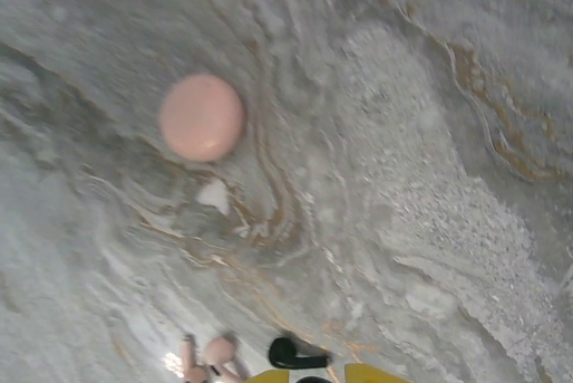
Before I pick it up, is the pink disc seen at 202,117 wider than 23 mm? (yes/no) Yes.
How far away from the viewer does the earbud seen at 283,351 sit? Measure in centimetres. 23.0 cm.
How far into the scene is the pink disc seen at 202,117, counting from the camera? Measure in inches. 9.4 in.
